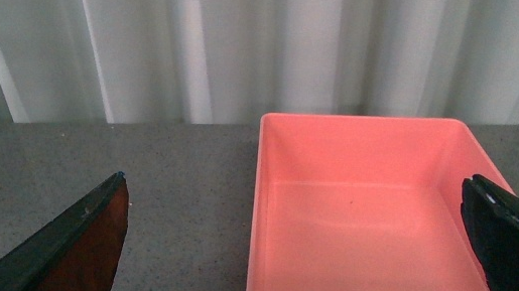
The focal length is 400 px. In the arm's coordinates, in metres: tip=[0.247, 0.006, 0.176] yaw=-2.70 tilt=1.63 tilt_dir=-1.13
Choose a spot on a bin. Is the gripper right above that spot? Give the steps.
Bin: at (257, 232)
Where the gripper would land: below the picture
Gap right in the picture ≈ -0.011 m
Gap up in the picture ≈ 0.185 m
Picture right, in the arm's axes = (cos(yaw), sin(yaw)) = (cos(-2.70), sin(-2.70)) = (-0.904, -0.427)
Picture up, in the arm's axes = (-sin(yaw), cos(yaw)) = (0.427, -0.904)
Move = gap right · picture right + gap up · picture up = -0.011 · (-0.904, -0.427) + 0.185 · (0.427, -0.904) = (0.089, -0.163) m
Goal = tip + move = (0.247, 0.006) + (0.089, -0.163) = (0.336, -0.157) m
Length of the move = √(0.089² + (-0.163)²) = 0.186 m
Lined up (within 0.02 m)? 0.186 ≥ 0.02, so no
